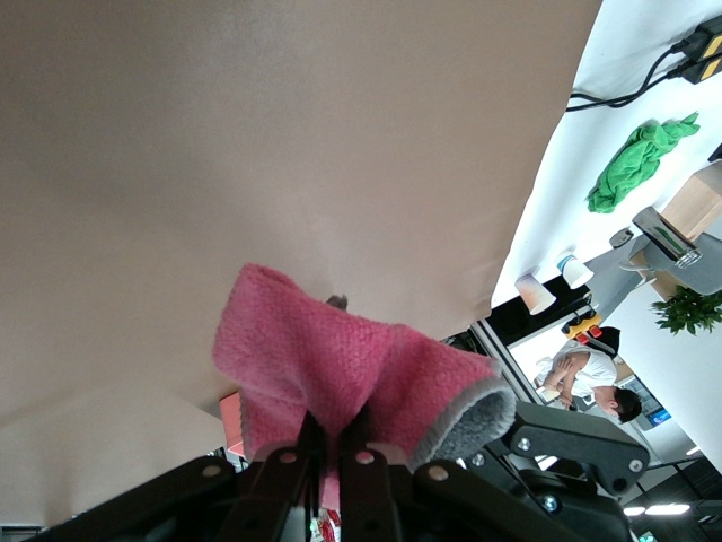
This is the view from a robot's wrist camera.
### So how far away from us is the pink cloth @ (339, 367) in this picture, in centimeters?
It's roughly 13.7 centimeters from the lens.

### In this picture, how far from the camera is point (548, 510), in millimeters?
The camera is 248 millimeters from point (548, 510).

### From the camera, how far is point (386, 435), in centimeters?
Roughly 15.0 centimeters.

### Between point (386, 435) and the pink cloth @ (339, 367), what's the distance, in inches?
Around 1.3 inches.

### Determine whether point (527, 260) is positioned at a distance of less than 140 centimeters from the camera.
yes

